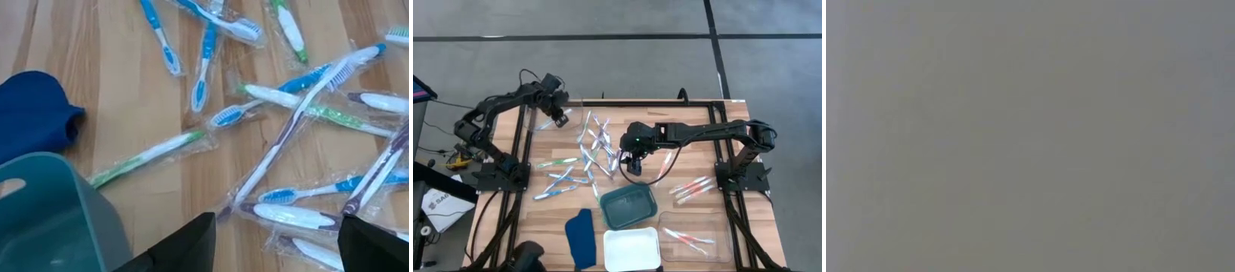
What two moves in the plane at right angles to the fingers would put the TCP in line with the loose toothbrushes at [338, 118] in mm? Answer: Centering the claw on the loose toothbrushes at [338, 118] means moving it 69 mm right and 4 mm up.
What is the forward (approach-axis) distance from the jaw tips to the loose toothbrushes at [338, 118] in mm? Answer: The remaining forward travel before the fingers are even with the loose toothbrushes at [338, 118] is 180 mm.
